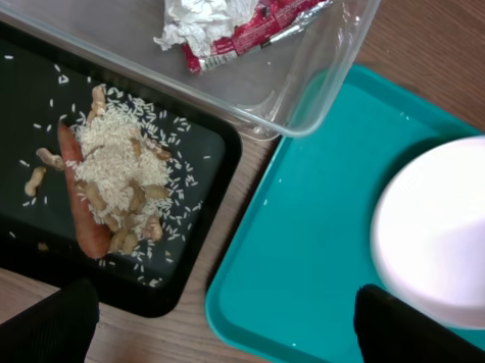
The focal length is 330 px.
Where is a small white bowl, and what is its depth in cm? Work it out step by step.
Position in the image: (464, 219)
Edges: (462, 140), (462, 326)
Size in the image = 326 - 140 = 186 px
Physical size ≈ 19.3 cm
Distance from the camera = focal length * physical size / size in the image = 330 * 19.3 / 186 = 34.2 cm
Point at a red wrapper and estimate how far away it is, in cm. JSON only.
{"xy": [278, 10], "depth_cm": 28.6}
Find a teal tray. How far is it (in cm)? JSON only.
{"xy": [295, 270], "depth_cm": 34.4}
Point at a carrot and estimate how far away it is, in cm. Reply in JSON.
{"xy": [94, 234], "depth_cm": 29.2}
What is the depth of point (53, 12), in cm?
29.1
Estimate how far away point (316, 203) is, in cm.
33.8
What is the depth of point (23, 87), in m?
0.29
